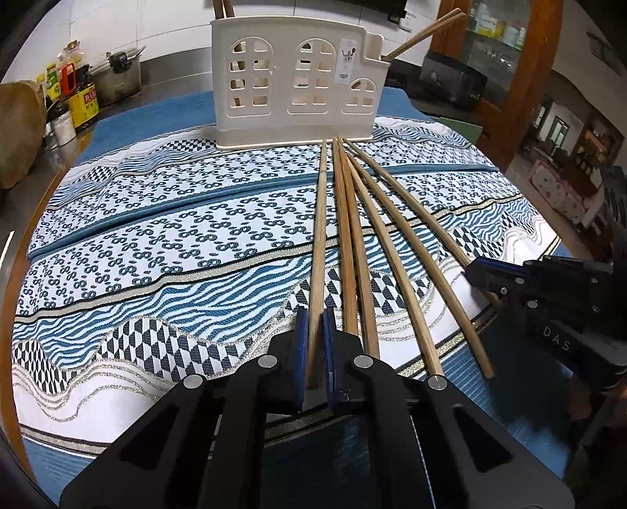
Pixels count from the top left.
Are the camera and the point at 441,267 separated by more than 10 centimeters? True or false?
True
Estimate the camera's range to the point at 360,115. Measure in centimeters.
~24.6 centimeters
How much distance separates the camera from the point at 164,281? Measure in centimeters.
~12.9 centimeters
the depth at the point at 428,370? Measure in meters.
~0.116 meters
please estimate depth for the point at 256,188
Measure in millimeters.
~192 millimeters
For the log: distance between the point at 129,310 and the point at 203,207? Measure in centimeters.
~9.7 centimeters
